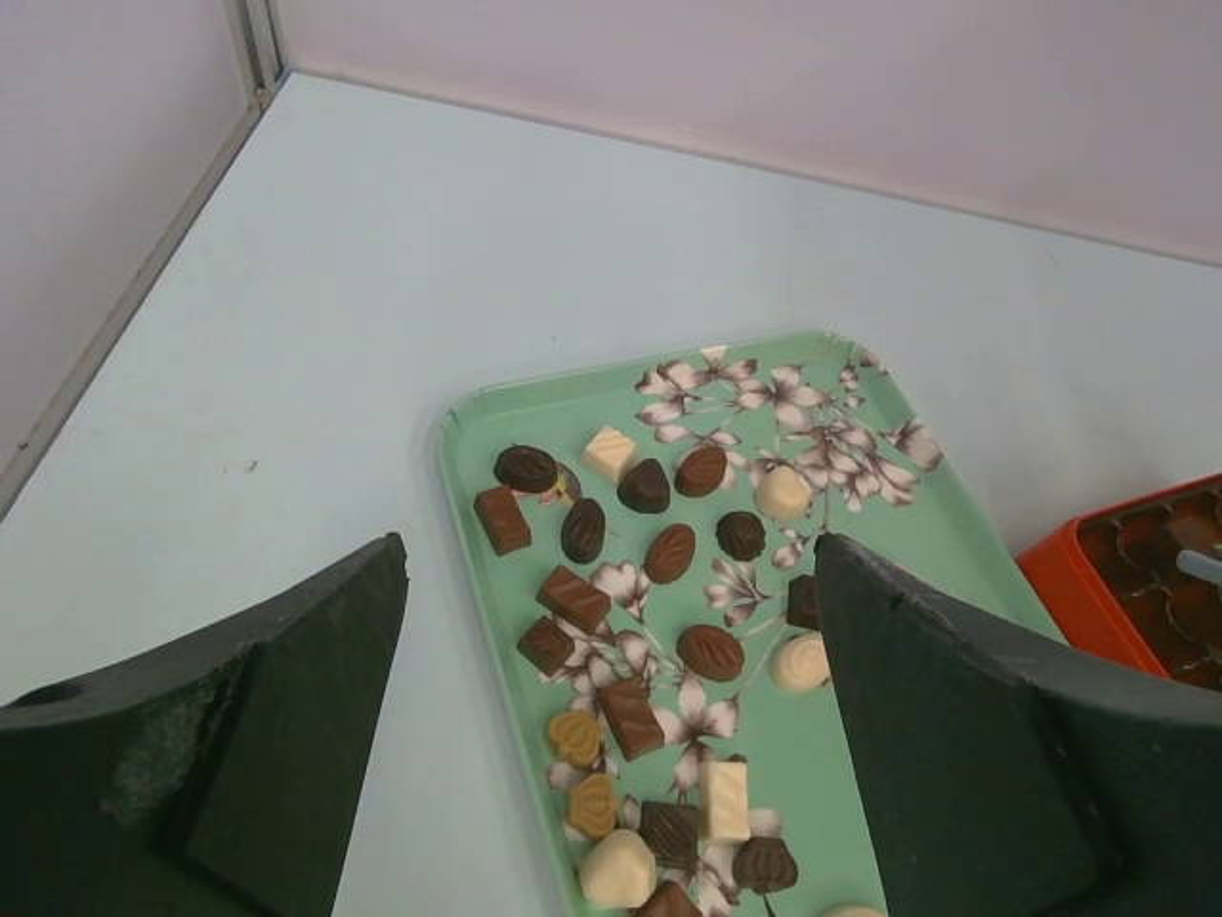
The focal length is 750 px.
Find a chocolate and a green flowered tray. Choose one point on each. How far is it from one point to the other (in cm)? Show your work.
Chocolate: at (566, 593), depth ≈ 38.3 cm
Green flowered tray: at (808, 402), depth ≈ 50.1 cm
Gap across the image ≈ 18.9 cm
Depth gap = 50.1 − 38.3 = 11.8 cm
Straight-line distance = √(gap across the image² + depth gap²) = √(18.9² + 11.8²) = 22.3 cm
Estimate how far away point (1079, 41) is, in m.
0.56
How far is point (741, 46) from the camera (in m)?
0.59
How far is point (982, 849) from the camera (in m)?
0.08
